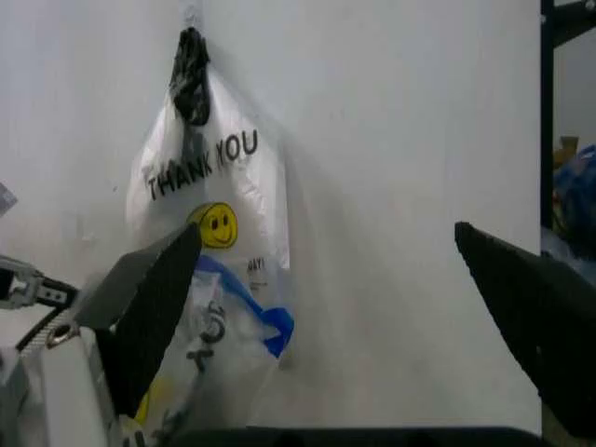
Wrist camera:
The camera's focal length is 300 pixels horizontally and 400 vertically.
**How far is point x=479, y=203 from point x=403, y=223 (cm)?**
10.9 cm

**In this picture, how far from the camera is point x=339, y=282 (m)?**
0.516 m

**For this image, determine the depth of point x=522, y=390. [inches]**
18.3 in

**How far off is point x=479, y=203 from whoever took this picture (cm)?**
44.3 cm

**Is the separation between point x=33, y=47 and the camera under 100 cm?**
Yes

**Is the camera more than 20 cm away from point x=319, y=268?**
Yes

